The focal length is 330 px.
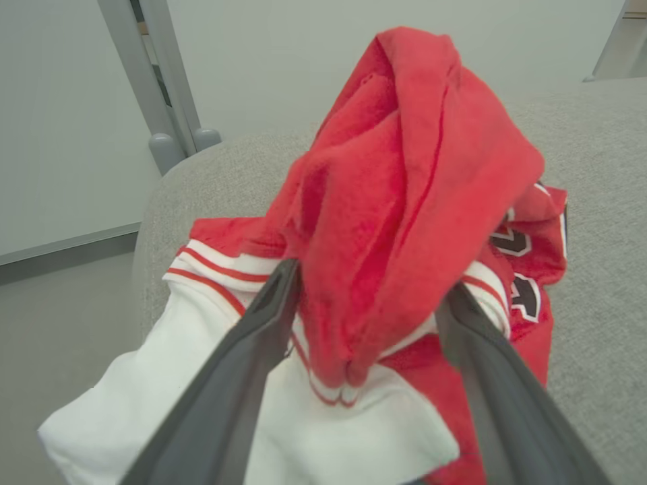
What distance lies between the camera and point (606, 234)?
0.595ft

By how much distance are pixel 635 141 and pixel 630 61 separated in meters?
2.538

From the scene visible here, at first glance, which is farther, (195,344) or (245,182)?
(245,182)

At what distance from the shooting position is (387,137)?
9.3 centimetres

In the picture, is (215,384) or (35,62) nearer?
(215,384)

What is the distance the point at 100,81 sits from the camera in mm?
489

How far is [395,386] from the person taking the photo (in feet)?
0.321

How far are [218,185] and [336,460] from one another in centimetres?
21.3

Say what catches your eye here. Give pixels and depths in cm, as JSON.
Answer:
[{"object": "red peak", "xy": [393, 169], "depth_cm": 8.9}]

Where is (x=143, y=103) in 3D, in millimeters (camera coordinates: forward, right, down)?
(526, -276, -214)

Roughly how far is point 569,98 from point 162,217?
0.413 m

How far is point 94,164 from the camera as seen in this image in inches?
21.98

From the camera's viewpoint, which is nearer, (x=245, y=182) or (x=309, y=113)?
(x=245, y=182)

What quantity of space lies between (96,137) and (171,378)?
0.531m

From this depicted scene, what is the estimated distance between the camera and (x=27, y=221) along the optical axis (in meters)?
0.582

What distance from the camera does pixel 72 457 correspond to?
14.1 cm

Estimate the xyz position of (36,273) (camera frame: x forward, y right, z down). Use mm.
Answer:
(669, -553, 61)

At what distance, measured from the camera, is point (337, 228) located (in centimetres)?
8.7
